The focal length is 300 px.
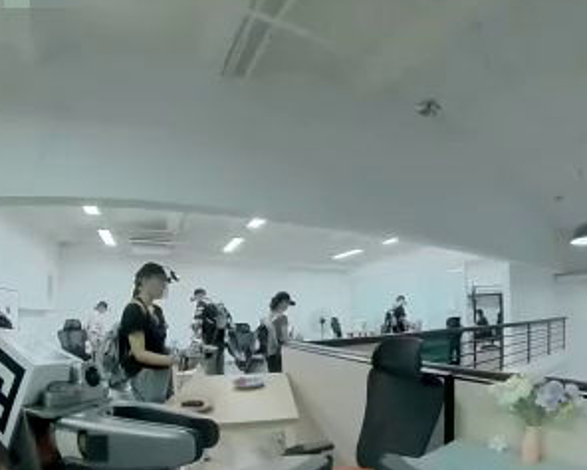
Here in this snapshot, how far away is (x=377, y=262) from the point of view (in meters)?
6.07

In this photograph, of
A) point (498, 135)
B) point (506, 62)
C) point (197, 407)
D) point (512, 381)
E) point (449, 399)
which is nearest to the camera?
point (512, 381)

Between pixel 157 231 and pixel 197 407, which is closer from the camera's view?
pixel 197 407

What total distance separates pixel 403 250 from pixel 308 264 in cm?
201.2

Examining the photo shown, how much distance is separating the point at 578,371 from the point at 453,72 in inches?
274.07

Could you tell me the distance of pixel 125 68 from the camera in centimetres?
239.9

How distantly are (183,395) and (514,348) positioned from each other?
552.9 cm

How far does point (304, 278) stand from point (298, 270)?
210 millimetres

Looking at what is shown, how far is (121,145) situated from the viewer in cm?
233.4

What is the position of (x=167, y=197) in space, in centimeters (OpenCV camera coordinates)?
(-98.9, -31.5, 239.7)

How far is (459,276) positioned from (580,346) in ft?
12.21

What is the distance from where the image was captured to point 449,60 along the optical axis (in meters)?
2.44

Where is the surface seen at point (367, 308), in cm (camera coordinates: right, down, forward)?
(148.6, 145.5, 576.6)

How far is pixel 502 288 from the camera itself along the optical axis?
4660mm

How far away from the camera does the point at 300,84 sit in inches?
116.78

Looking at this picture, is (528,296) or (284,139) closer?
(284,139)

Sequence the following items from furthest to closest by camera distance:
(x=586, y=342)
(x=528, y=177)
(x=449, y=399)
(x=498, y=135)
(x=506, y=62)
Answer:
1. (x=586, y=342)
2. (x=528, y=177)
3. (x=498, y=135)
4. (x=506, y=62)
5. (x=449, y=399)

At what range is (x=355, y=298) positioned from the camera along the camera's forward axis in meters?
5.94

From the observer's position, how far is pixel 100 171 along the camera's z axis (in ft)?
7.34

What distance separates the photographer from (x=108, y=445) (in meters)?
0.15

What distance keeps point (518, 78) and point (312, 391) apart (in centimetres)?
342.2

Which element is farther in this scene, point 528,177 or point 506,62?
point 528,177

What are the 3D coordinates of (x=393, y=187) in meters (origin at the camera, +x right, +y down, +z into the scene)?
(1.088, -0.557, 3.250)
